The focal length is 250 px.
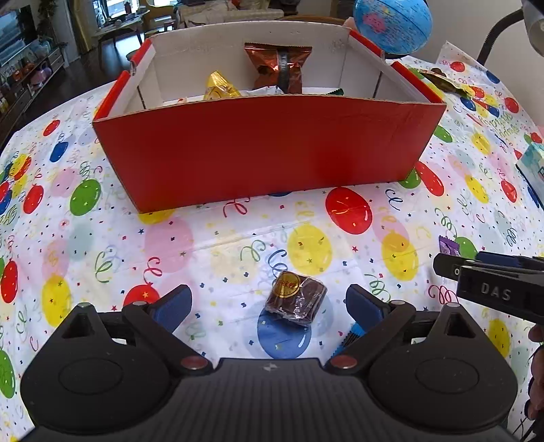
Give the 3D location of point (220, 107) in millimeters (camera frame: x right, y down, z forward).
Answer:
(-29, -71, 139)

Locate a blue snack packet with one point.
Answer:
(350,336)

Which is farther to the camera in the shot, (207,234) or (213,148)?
(207,234)

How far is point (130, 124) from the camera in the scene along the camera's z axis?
0.442 ft

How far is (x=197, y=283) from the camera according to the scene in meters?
0.188

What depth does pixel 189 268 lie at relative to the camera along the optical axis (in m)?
0.194

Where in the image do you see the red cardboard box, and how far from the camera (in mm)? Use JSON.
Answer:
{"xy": [272, 149], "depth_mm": 182}

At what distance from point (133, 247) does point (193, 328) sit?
91 millimetres

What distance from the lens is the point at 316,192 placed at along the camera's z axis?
240mm

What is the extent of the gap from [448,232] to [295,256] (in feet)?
0.565

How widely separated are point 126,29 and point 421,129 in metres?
3.519

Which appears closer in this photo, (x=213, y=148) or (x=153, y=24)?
(x=213, y=148)

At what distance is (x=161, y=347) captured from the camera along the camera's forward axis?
65 millimetres

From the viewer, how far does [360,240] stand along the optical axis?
214 millimetres

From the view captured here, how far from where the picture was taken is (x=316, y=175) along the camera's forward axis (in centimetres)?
22.3

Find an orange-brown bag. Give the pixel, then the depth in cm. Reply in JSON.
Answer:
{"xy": [279, 68], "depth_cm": 27.1}

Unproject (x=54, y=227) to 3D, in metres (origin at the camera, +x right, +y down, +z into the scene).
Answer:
(-0.235, 0.001, 0.205)

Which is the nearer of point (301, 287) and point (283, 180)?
point (301, 287)

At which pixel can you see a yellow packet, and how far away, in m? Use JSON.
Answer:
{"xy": [219, 86], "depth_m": 0.275}

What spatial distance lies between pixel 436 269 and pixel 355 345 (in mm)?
157

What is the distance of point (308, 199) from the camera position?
0.235 m

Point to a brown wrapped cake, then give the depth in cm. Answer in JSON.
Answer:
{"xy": [294, 296], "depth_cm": 16.1}
